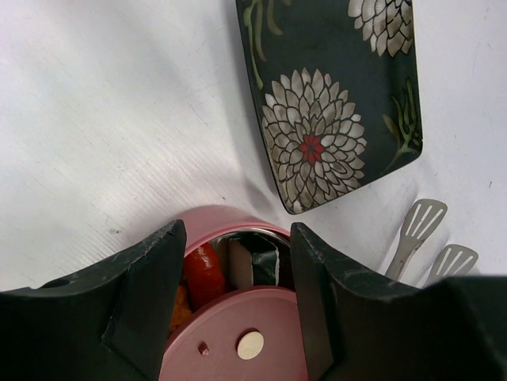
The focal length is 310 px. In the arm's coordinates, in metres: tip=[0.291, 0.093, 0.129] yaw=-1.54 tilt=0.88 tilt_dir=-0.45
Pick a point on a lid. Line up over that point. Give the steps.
Lid: pixel (252, 323)
Where the gripper would land: (171, 197)
Gap right in the picture ≈ 0.035 m
Gap up in the picture ≈ -0.083 m
Picture right, in the arm's axes = (cos(yaw), sin(yaw)) = (cos(-1.54), sin(-1.54)) = (0.031, -1.000)
Picture up, in the arm's axes = (-sin(yaw), cos(yaw)) = (1.000, 0.031)
Move = gap right × picture right + gap up × picture up = 0.035 × (0.031, -1.000) + (-0.083) × (1.000, 0.031) = (-0.082, -0.038) m
New position = tip + move = (0.291, 0.093) + (-0.082, -0.038) = (0.209, 0.055) m
Length of the move = √((-0.082)² + (-0.038)²) = 0.090 m
Lined up before the move (within 0.02 m)? 0.090 ≥ 0.02, so no
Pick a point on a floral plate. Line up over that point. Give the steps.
Floral plate: pixel (331, 63)
Where the gripper would land: (171, 197)
Gap right in the picture ≈ 0.150 m
Gap up in the picture ≈ 0.119 m
Picture right, in the arm's axes = (cos(yaw), sin(yaw)) = (cos(-1.54), sin(-1.54)) = (0.031, -1.000)
Picture up, in the arm's axes = (-sin(yaw), cos(yaw)) = (1.000, 0.031)
Move = gap right × picture right + gap up × picture up = 0.150 × (0.031, -1.000) + 0.119 × (1.000, 0.031) = (0.124, -0.146) m
New position = tip + move = (0.291, 0.093) + (0.124, -0.146) = (0.415, -0.053) m
Length of the move = √(0.124² + (-0.146)²) = 0.192 m
Lined up before the move (within 0.02 m)? 0.192 ≥ 0.02, so no
